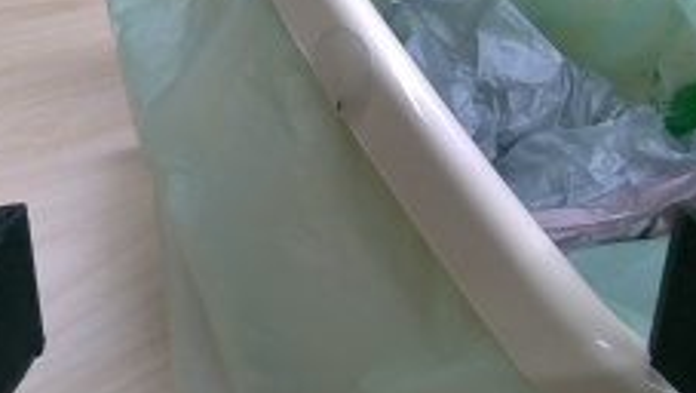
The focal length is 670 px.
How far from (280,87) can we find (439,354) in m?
0.066

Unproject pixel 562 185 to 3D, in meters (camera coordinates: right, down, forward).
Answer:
(0.060, -0.003, 0.193)

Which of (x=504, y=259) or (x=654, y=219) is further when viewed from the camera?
(x=654, y=219)

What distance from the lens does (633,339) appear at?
10.0 centimetres

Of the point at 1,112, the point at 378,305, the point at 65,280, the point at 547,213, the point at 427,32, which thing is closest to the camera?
the point at 378,305

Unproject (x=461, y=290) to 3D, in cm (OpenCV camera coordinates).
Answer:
(2.0, 1.7, 12.4)

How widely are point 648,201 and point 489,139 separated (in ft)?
0.149

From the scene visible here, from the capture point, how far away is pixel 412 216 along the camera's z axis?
4.89 inches

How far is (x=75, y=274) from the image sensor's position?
0.753ft

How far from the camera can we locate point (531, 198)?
7.56 inches

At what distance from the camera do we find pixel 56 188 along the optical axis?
0.244 metres

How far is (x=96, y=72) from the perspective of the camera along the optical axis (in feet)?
0.914

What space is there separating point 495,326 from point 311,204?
0.158 ft

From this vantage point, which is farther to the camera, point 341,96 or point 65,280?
point 65,280

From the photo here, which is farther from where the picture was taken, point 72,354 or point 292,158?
point 72,354

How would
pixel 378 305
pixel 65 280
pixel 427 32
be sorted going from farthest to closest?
pixel 65 280
pixel 427 32
pixel 378 305

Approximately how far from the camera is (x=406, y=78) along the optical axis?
0.408ft

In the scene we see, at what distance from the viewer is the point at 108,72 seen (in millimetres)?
281

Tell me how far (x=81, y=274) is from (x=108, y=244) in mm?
16

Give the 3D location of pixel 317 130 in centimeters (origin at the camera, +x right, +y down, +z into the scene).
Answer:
(-0.7, -1.4, 14.3)

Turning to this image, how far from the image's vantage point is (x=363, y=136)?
12.9cm

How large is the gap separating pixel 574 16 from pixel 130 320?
187mm

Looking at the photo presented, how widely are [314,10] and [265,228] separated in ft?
0.166
